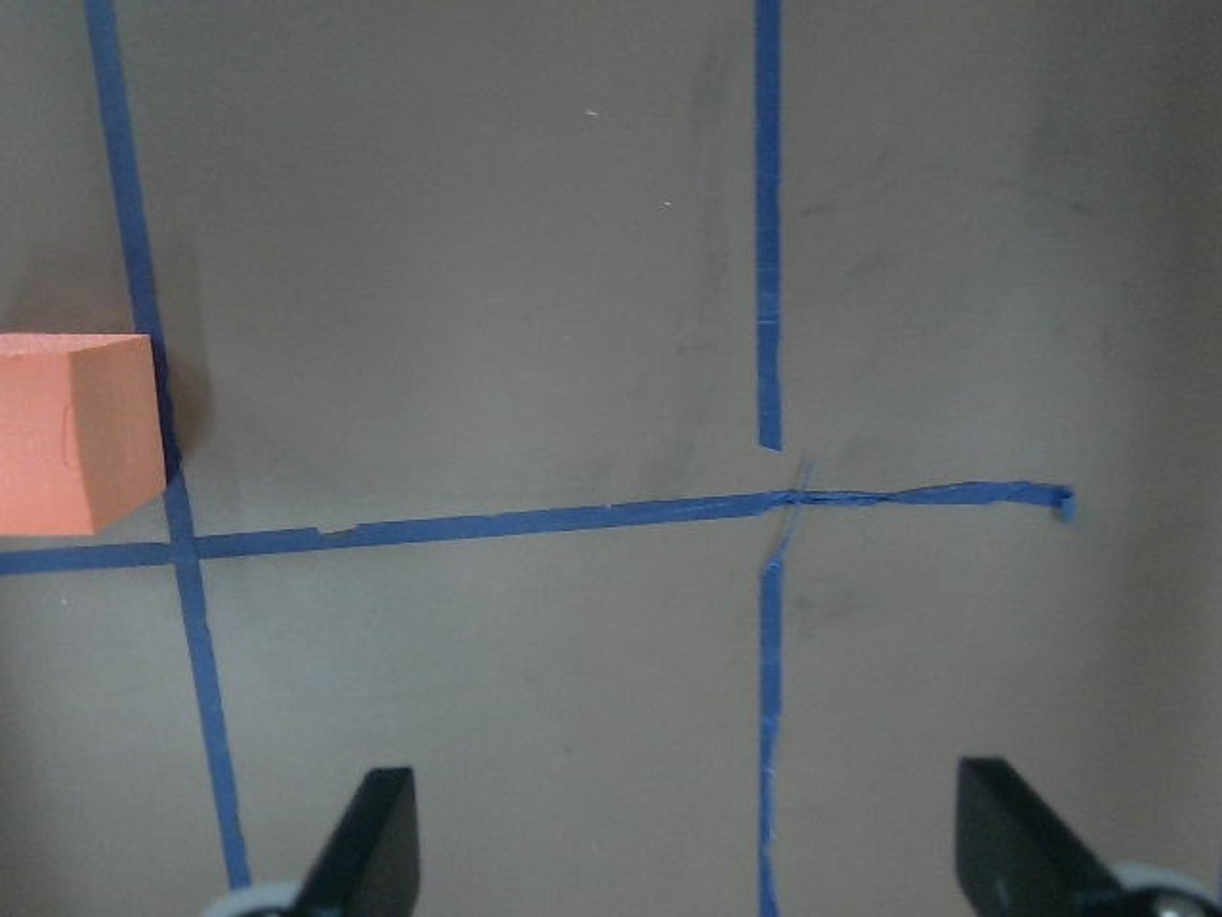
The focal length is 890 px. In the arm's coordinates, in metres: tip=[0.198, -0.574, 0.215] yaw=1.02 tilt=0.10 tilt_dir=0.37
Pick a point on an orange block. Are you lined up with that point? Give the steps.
Orange block: at (83, 463)
Going straight down, the gripper lands at: (606, 517)
Gap right in the picture: about -0.177 m
Gap up in the picture: about 0.039 m
Picture right, in the arm's axes = (cos(yaw), sin(yaw)) = (cos(1.02), sin(1.02)) = (0.523, 0.852)
Picture up, in the arm's axes = (-sin(yaw), cos(yaw)) = (-0.852, 0.523)
Move = gap right * picture right + gap up * picture up = -0.177 * (0.523, 0.852) + 0.039 * (-0.852, 0.523) = (-0.126, -0.130) m
Goal = tip + move = (0.198, -0.574) + (-0.126, -0.130) = (0.072, -0.704) m
Length of the move = sqrt((-0.126)^2 + (-0.130)^2) = 0.181 m
Lined up (within 0.02 m)? 0.181 >= 0.02, so no
